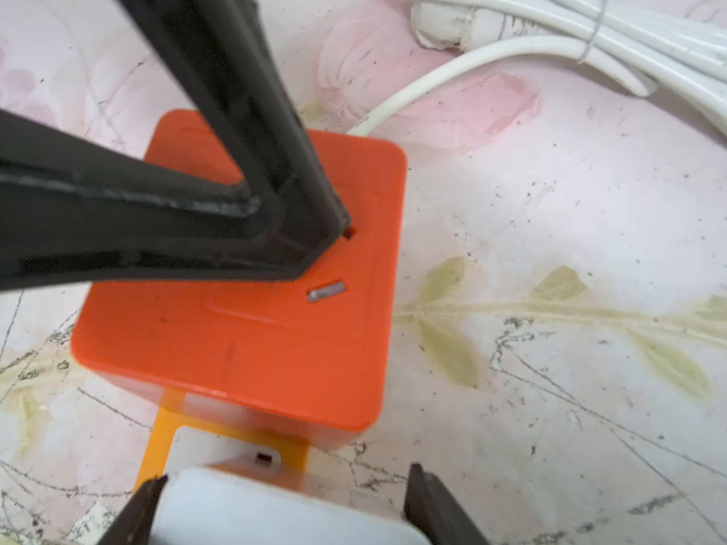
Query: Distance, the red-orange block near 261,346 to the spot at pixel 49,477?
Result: ~11.5 cm.
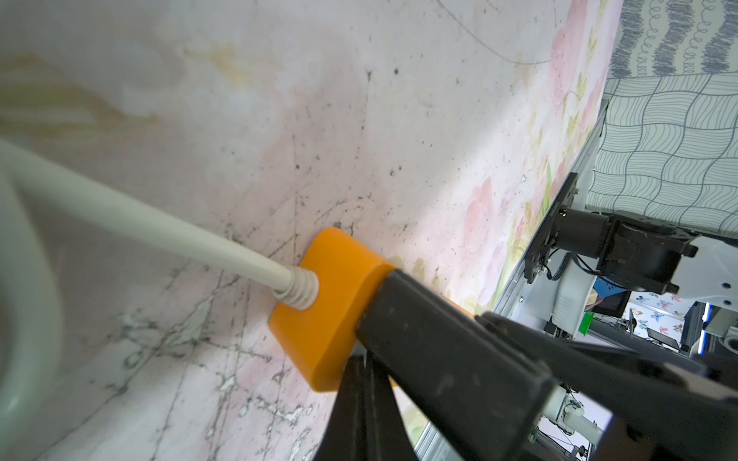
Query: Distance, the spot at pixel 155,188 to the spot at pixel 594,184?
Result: ~86.2 cm.
